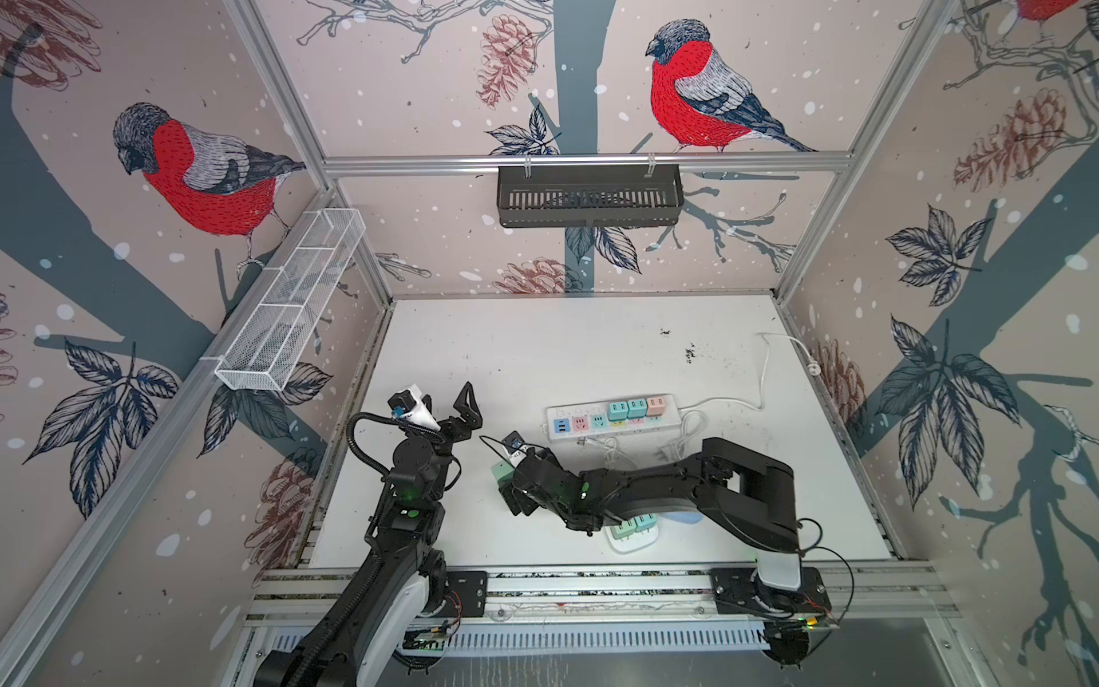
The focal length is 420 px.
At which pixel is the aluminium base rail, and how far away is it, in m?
(552, 591), 0.765 m
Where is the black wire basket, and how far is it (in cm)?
(529, 197), 95.6 cm
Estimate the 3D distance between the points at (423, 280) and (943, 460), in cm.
125.1
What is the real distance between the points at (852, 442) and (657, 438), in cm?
47.2
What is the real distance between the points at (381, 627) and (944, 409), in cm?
94.6
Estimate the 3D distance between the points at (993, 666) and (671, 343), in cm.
79.4
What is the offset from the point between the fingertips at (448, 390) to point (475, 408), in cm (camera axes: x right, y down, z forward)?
6.3, 2.6, -4.4
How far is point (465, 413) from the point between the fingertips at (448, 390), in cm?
10.0
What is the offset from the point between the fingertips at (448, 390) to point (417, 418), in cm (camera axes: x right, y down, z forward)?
-2.5, 3.2, -10.0
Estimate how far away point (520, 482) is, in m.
0.658
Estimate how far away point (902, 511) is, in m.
0.837
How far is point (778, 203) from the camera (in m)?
1.053
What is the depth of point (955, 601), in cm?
73.8
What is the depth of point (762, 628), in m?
0.718
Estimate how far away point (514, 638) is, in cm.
71.2
